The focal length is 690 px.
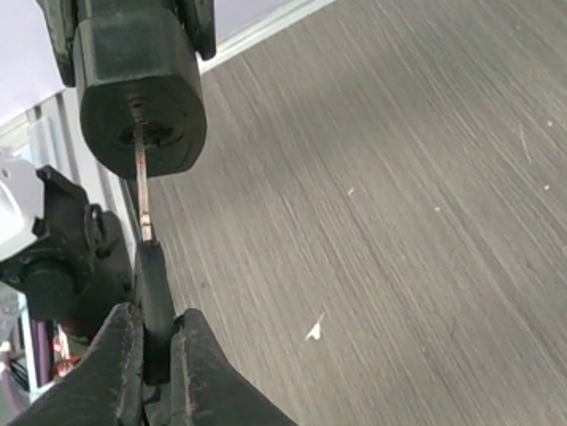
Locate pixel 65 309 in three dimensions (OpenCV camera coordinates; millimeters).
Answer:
(-162, 72, 493)

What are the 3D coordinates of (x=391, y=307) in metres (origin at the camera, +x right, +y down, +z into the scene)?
(0.073, 0.067, 0.498)

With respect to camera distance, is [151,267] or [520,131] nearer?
[151,267]

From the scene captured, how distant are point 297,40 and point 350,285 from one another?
10.88 inches

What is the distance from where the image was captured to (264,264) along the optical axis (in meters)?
0.553

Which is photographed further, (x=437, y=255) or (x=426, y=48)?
(x=426, y=48)

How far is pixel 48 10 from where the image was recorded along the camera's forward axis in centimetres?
15.8

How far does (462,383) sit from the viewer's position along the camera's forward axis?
455mm

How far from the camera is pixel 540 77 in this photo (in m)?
0.565

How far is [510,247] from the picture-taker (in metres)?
0.496

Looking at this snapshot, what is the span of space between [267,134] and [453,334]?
0.250m

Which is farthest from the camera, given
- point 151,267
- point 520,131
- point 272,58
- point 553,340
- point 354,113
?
point 272,58

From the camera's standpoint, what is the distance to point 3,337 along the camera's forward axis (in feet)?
1.970

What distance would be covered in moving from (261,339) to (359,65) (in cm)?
26.7

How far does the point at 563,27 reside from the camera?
585mm

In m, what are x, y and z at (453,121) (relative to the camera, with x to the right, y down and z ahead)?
(0.130, -0.071, 0.570)

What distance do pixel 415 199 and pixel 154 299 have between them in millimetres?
426

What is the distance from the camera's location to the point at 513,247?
496mm

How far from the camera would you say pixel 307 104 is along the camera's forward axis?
632 millimetres

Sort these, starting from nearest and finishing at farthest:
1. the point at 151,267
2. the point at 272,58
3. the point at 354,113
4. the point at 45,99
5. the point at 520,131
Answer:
1. the point at 151,267
2. the point at 520,131
3. the point at 354,113
4. the point at 272,58
5. the point at 45,99

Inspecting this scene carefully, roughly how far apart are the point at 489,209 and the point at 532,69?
0.427ft

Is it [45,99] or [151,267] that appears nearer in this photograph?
[151,267]

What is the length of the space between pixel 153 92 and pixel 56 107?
660 mm
